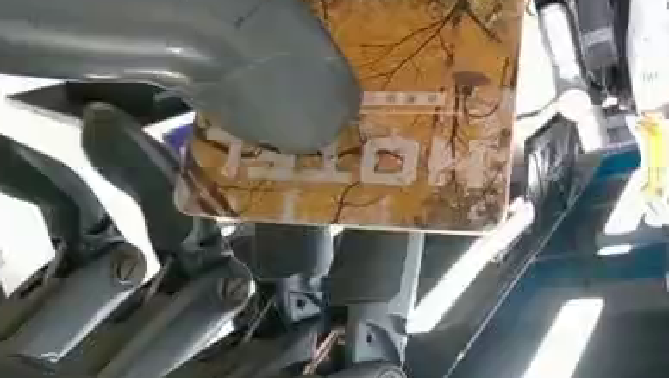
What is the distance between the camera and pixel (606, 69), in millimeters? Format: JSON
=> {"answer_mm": 2009}
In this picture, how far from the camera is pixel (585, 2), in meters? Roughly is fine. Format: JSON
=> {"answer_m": 1.99}
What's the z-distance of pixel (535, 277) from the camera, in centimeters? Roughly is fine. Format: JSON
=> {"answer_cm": 394}
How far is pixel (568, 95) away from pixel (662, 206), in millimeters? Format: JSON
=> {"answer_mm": 392}
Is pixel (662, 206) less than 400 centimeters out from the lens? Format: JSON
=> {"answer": true}
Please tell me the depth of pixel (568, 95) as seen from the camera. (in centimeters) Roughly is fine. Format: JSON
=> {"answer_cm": 206}
